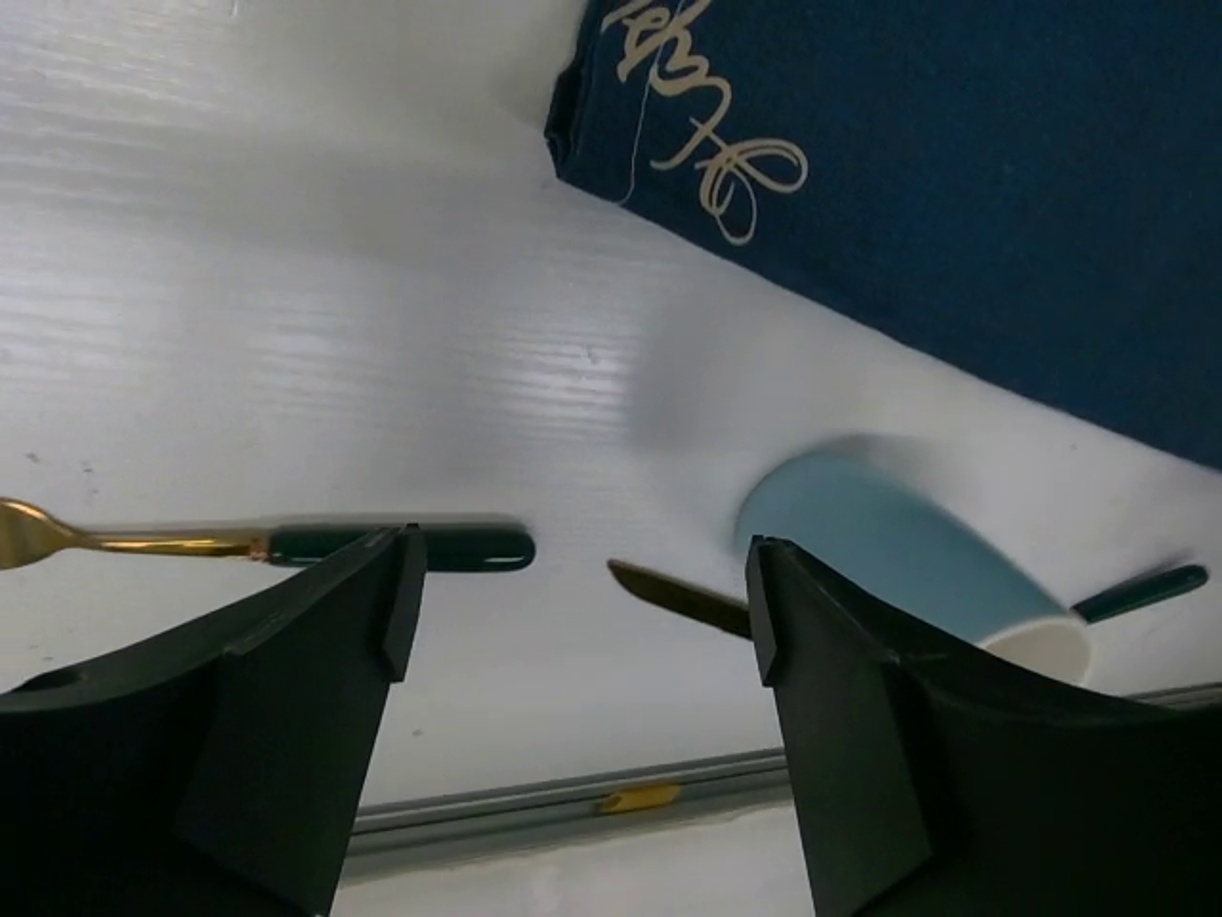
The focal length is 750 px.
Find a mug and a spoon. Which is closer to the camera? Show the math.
Mug: pixel (884, 535), depth ≈ 23.8 cm
Spoon: pixel (31, 533), depth ≈ 20.0 cm
Compare the depths: 20.0 < 23.8
Closer: spoon
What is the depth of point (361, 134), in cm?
17.2
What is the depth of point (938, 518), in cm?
24.6
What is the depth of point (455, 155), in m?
0.181
